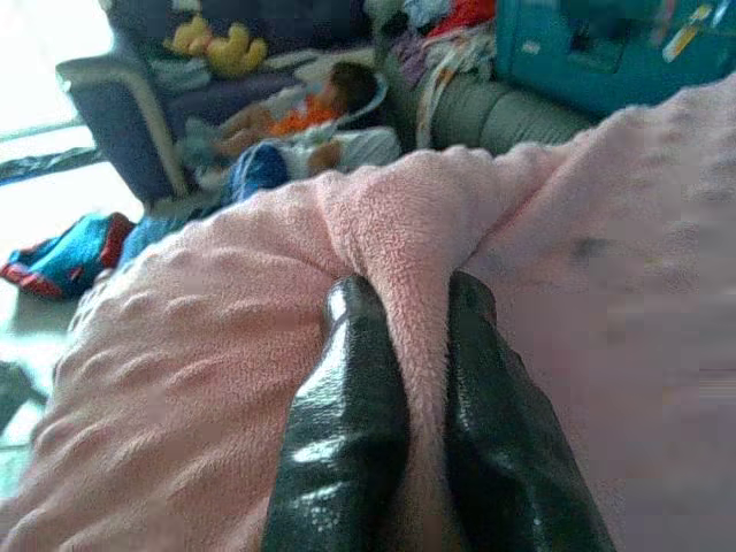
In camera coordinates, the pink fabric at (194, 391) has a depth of 97 mm.
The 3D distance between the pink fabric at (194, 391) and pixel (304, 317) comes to 28 mm.
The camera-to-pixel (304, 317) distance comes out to 107 mm.
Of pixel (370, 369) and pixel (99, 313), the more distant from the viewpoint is pixel (99, 313).
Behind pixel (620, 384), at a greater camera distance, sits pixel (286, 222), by 36 mm.
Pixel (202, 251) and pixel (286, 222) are 25 mm apart.
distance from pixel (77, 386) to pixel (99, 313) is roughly 22 mm
